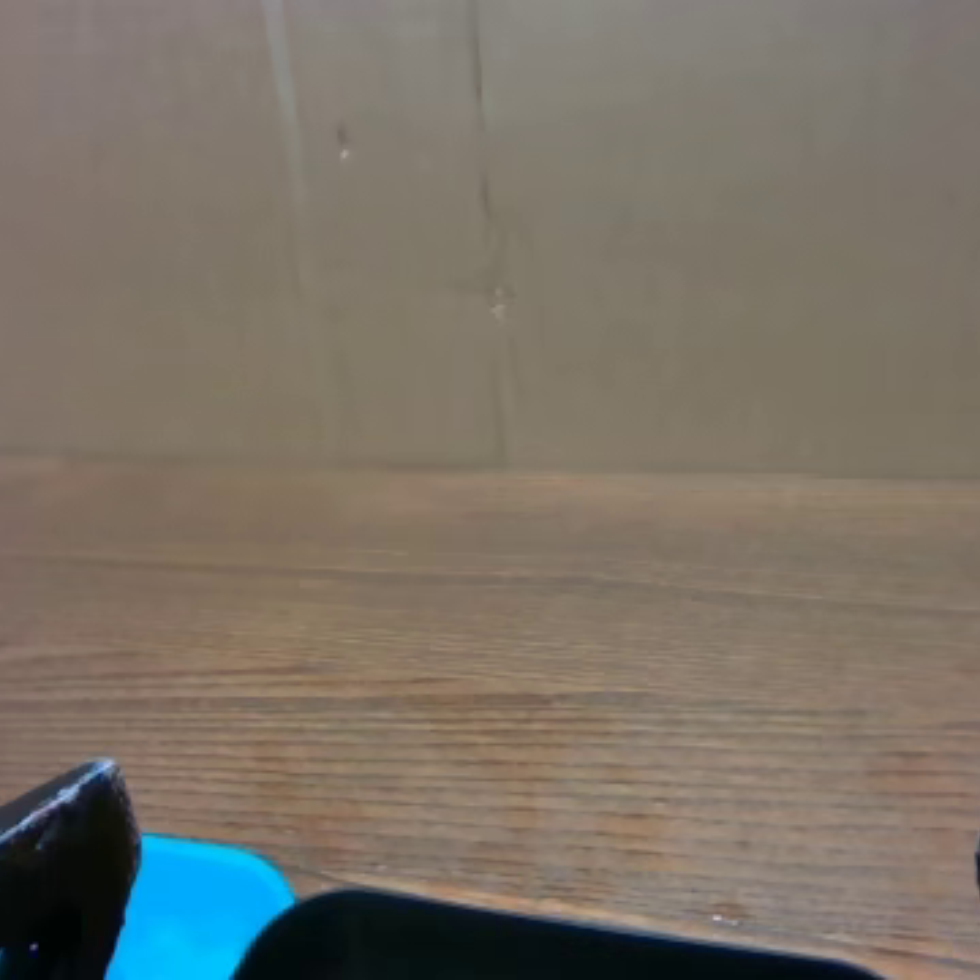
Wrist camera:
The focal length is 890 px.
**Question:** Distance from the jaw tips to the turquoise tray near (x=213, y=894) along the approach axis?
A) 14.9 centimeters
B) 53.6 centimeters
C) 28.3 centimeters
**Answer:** A)

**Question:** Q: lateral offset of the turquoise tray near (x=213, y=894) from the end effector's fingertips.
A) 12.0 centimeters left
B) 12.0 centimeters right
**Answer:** A)

